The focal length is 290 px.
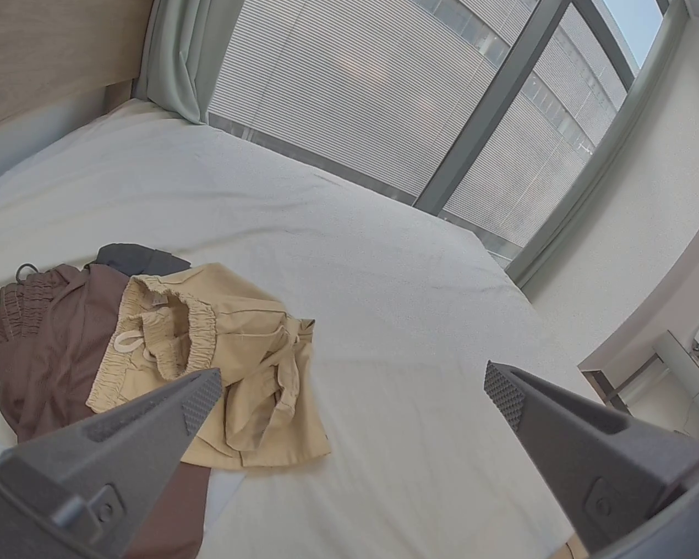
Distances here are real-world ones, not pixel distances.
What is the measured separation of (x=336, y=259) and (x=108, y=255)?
52.6 centimetres

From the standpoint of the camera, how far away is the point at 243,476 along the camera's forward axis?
0.314 m

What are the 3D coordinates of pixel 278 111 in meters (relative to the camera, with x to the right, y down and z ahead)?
(-0.324, -0.745, 1.118)

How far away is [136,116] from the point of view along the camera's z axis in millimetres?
718

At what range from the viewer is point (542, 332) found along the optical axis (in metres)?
1.110

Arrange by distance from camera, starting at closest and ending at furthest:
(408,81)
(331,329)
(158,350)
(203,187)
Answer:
(158,350) → (331,329) → (203,187) → (408,81)

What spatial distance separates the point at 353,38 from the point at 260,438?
1392 millimetres

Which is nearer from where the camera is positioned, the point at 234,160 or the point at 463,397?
the point at 463,397

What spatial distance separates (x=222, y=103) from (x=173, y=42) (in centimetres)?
35.7

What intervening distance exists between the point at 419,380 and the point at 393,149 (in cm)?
120.9

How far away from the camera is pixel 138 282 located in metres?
0.334

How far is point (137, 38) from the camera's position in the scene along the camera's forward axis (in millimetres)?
635

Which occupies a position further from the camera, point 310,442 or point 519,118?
point 519,118

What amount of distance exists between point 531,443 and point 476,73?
66.55 inches

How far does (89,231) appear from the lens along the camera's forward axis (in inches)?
15.49

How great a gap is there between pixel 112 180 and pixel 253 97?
0.799 metres

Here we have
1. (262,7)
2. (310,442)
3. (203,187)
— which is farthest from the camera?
(262,7)

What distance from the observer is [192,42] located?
0.722 m

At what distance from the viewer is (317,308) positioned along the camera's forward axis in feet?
1.953

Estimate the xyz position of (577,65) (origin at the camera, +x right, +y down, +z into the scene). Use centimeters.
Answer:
(139.5, -120.7, 110.3)

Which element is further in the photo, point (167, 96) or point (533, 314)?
point (533, 314)

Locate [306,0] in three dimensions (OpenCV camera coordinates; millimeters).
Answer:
(-179, -1116, 805)

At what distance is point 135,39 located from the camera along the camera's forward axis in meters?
0.626
